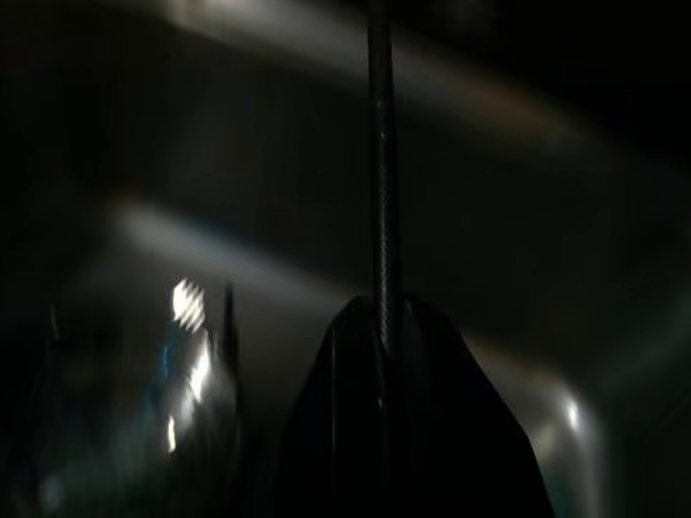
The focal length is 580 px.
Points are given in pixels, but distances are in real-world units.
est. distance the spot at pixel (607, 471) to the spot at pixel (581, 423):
35 mm
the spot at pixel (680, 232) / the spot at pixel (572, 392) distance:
145 mm
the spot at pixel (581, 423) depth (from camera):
391 mm
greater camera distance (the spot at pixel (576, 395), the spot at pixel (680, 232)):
the spot at pixel (576, 395)
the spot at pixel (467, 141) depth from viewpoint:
305 mm
